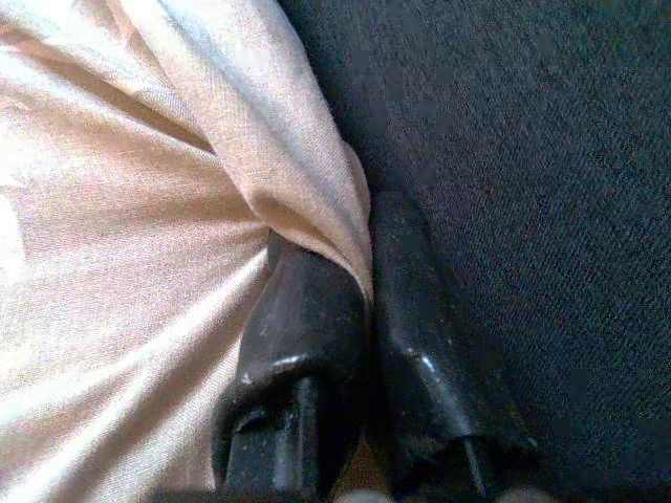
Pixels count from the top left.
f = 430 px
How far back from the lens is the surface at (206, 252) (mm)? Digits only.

93

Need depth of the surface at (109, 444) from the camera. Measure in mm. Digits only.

78

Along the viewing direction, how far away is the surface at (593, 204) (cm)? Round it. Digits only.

8

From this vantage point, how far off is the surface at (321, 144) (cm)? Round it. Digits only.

7

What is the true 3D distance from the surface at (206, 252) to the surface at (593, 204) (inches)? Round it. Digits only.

3

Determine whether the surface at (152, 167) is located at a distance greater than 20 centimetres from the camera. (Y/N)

N

